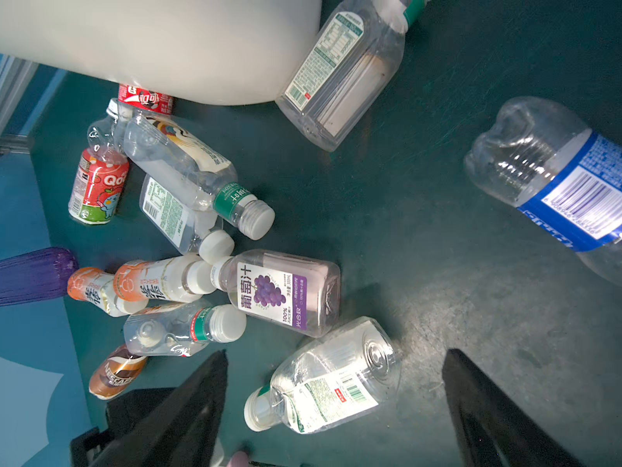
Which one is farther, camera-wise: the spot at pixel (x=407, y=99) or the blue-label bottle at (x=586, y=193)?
spot at pixel (x=407, y=99)
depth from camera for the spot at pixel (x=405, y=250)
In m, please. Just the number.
0.241
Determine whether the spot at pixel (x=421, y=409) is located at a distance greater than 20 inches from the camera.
no
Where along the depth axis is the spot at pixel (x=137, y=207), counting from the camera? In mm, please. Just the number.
481
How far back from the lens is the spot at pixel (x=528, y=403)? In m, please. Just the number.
0.205
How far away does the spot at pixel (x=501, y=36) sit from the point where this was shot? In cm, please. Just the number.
17.8
